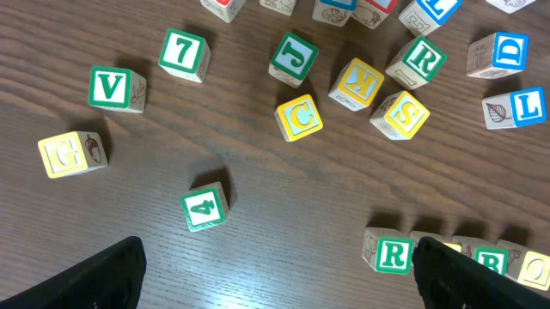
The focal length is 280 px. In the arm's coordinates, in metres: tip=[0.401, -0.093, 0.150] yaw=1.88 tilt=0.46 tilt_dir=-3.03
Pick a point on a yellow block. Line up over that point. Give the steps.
Yellow block: at (62, 151)
Going straight down, the gripper lands at: (258, 191)
Offset right in the image ≈ -0.150 m
Offset up in the image ≈ 0.034 m
Image right, in the arm's axes = (cos(yaw), sin(yaw)) = (cos(1.88), sin(1.88)) = (-0.304, 0.953)
Image up, in the arm's axes = (-sin(yaw), cos(yaw)) = (-0.953, -0.304)
Move = offset right × image right + offset up × image up = -0.150 × (-0.304, 0.953) + 0.034 × (-0.953, -0.304) = (0.013, -0.153) m
Goal = tip + move = (0.401, -0.093) + (0.013, -0.153) = (0.414, -0.246) m
Distance to move = √(0.013² + (-0.153)²) = 0.154 m
Lined up before the move (within 0.02 m)? 0.154 ≥ 0.02, so no
